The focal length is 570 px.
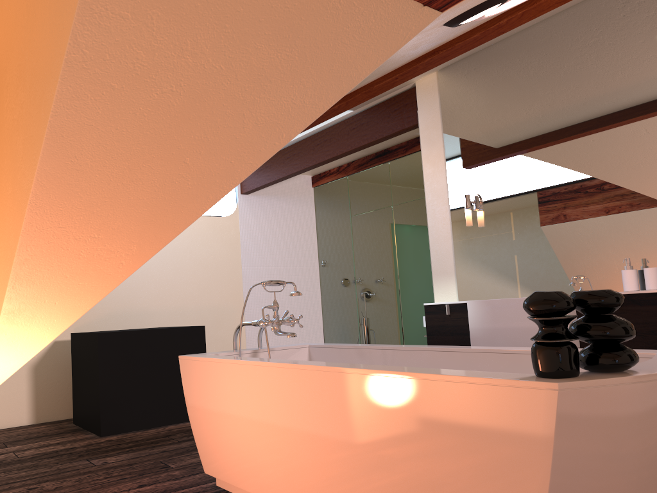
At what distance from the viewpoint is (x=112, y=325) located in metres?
5.41

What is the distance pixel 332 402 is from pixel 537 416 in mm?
769

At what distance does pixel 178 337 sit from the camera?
4637mm

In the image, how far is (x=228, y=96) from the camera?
4.53 feet

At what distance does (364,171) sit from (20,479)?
4.42m

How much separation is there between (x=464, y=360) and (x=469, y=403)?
0.90 metres

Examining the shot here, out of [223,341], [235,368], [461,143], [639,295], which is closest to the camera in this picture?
[235,368]

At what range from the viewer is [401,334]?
5863 millimetres

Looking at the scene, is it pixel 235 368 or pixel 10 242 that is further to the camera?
pixel 235 368

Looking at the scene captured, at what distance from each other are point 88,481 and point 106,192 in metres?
2.20

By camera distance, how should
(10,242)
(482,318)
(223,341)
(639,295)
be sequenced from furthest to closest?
(223,341) → (482,318) → (639,295) → (10,242)

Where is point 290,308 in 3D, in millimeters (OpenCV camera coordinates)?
(-440, 459, 6661)

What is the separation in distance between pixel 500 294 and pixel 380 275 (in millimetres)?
2504

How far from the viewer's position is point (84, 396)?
456 cm

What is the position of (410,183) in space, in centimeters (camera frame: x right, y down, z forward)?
(83, -87, 576)

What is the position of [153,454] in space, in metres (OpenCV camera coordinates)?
(-1.11, 1.17, 3.61)

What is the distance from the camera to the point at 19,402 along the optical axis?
4888 mm

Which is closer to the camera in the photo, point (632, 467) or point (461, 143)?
point (632, 467)

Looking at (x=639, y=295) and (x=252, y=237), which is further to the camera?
(x=252, y=237)

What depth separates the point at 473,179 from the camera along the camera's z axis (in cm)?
384

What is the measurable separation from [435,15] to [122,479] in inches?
110

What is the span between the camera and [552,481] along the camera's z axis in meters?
1.29

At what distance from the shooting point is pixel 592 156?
319cm
